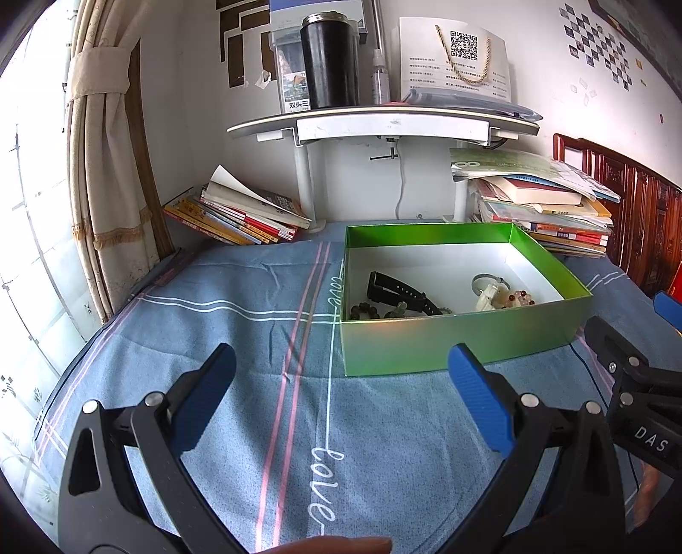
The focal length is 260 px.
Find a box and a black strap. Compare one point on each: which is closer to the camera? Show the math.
Box: at (437, 258), depth ≈ 38.5 cm
Black strap: at (396, 289), depth ≈ 33.6 cm
Comparison: 33.6 < 38.5
Answer: black strap
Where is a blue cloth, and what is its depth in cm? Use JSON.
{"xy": [311, 451], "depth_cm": 17.3}
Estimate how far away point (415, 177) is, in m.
0.58
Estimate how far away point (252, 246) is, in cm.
49.6
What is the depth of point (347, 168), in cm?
57.6
